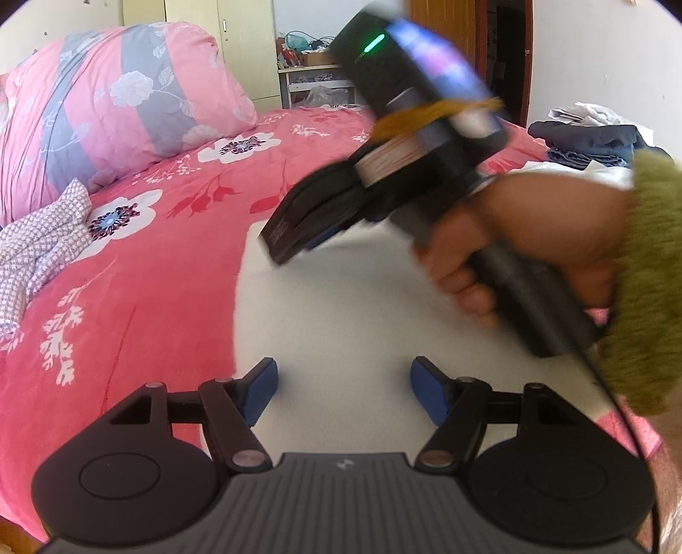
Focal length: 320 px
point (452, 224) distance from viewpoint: 13.5 cm
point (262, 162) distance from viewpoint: 63.7 cm
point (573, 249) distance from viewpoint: 11.2 cm
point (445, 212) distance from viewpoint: 14.1 cm
